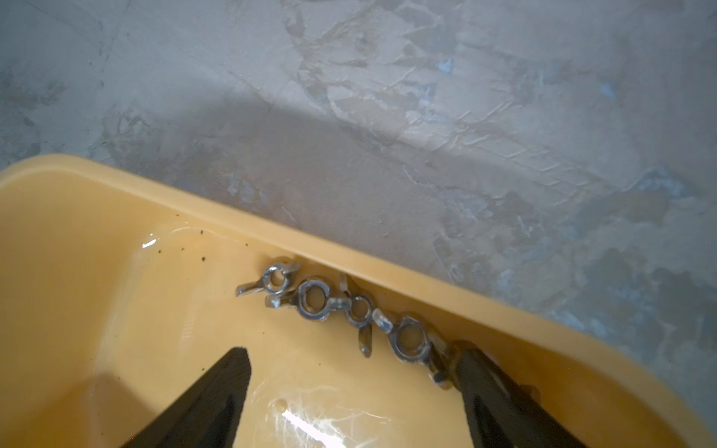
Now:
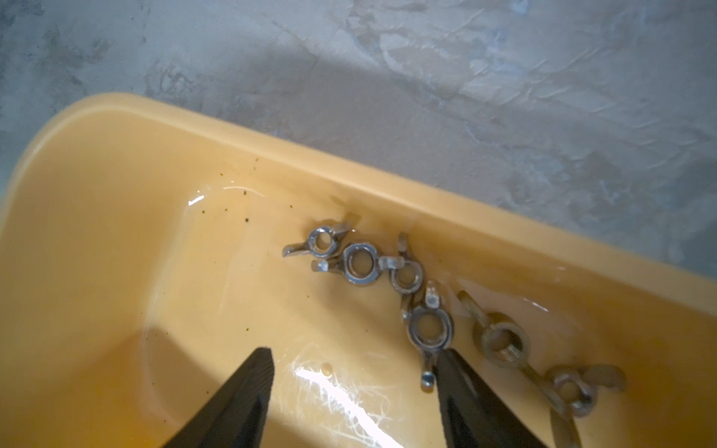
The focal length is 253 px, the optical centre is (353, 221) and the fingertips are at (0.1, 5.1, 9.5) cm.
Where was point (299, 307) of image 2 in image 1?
[254, 344]
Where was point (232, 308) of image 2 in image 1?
[187, 348]
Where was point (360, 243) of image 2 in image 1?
[313, 280]
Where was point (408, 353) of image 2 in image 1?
[359, 384]
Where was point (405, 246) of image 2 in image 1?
[347, 287]
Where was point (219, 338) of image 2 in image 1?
[173, 379]
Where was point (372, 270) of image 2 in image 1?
[325, 306]
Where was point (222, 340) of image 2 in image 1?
[177, 381]
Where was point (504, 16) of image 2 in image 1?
[432, 73]
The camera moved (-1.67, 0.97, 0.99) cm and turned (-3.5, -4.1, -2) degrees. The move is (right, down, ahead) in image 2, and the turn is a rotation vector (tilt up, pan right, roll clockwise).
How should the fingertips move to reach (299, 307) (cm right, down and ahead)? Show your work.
In image 1: (254, 344)
Lens distortion: small
Without the rotation = (254, 344) rotated by (3.5, 4.1, 2) degrees = (273, 320)
Disparity in x = 273 - 299 = -26 px
Pixels from centre = 273 - 353 = -80 px
Depth = (focal length * move right - pixels from centre * move ahead) / disparity = (253 * (-1.67) - (-80) * 0.99) / (-26) = (-422.51 - (-79.2)) / (-26) = -343.31 / (-26) = 13.2 cm
Right of the camera: about -2.8 cm
Down from the camera: about 4.2 cm
From the fingertips = (right, down, depth) - fingertips = (-2.8, 4.2, 13.2) - (0.1, 5.1, 9.5) = (-2.9, -0.9, 3.7) cm
Would the fingertips close on that exact spot? no
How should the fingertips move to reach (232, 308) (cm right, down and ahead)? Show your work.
In image 1: (187, 348)
Lens distortion: small
Without the rotation = (187, 348) rotated by (3.5, 4.1, 2) degrees = (212, 319)
Disparity in x = 212 - 232 = -20 px
Pixels from centre = 212 - 353 = -141 px
Depth = (focal length * move right - pixels from centre * move ahead) / disparity = (253 * (-1.67) - (-141) * 0.99) / (-20) = (-422.51 - (-139.59)) / (-20) = -282.92 / (-20) = 14.1 cm
Right of the camera: about -6.8 cm
Down from the camera: about 4.6 cm
From the fingertips = (right, down, depth) - fingertips = (-6.8, 4.6, 14.1) - (0.1, 5.1, 9.5) = (-6.9, -0.5, 4.6) cm
Would the fingertips close on that exact spot? no
